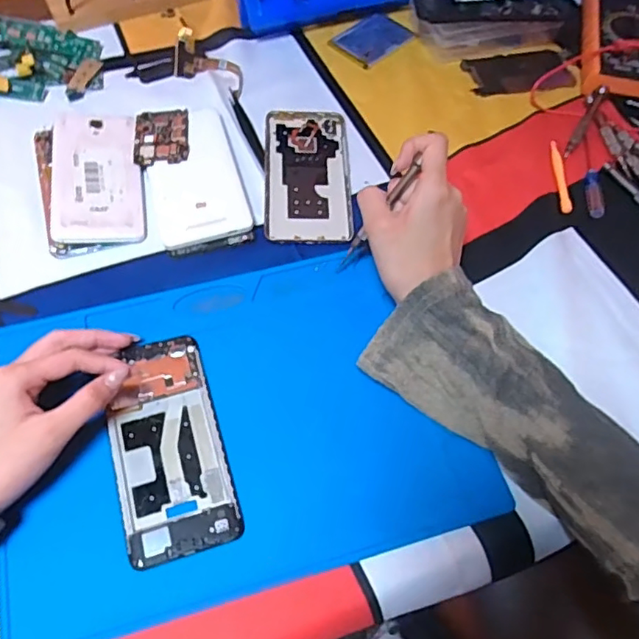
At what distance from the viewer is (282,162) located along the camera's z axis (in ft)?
1.691

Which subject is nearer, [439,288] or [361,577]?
[361,577]

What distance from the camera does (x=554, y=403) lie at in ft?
1.165

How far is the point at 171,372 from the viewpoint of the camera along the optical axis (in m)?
0.400

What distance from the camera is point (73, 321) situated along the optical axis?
429mm

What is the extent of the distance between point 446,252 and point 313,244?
120mm

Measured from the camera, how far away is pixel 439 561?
35.3 cm

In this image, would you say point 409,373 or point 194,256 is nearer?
point 409,373

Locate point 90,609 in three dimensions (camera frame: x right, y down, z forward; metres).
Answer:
(-0.137, 0.173, 0.328)

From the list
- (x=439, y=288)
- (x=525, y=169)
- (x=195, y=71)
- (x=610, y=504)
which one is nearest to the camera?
(x=610, y=504)

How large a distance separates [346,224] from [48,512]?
0.310 meters

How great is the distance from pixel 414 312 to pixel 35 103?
0.421 m

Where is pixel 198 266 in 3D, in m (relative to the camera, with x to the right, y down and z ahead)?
(-0.098, -0.043, 0.457)

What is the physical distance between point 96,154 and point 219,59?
17.4 cm

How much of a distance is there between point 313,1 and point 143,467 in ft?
1.612

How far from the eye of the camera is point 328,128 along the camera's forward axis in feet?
1.775

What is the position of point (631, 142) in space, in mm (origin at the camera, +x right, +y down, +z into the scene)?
(291, -165, 536)

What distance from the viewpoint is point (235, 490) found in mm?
362

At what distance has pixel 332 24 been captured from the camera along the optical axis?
0.622 meters

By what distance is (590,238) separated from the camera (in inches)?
19.17

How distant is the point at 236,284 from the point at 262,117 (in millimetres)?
188

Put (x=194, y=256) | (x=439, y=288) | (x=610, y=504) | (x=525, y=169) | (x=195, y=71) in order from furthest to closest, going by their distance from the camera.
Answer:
(x=195, y=71)
(x=525, y=169)
(x=194, y=256)
(x=439, y=288)
(x=610, y=504)

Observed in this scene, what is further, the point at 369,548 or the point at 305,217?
the point at 305,217
